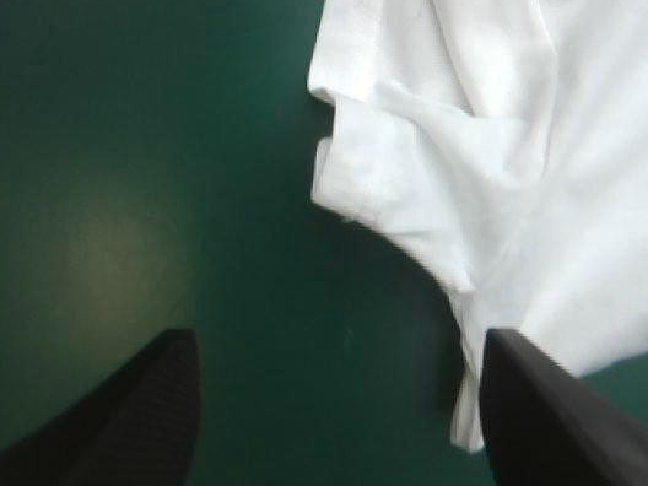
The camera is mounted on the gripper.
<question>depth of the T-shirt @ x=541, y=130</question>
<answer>229 millimetres</answer>
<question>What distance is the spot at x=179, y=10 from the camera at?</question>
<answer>234 millimetres</answer>
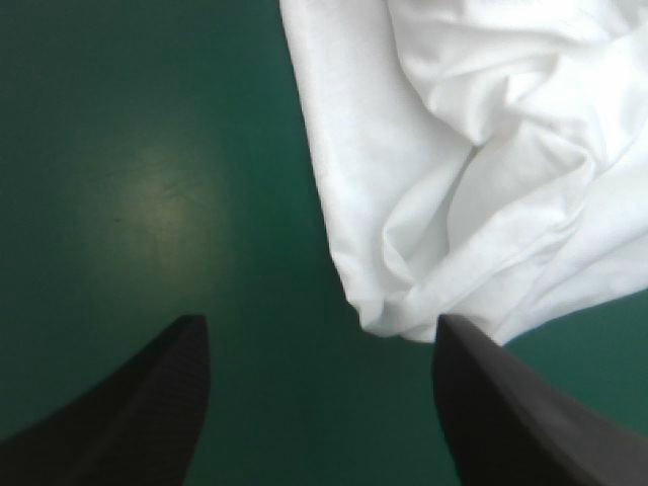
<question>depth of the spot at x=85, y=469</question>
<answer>61 millimetres</answer>
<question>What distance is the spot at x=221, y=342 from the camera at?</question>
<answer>209 millimetres</answer>
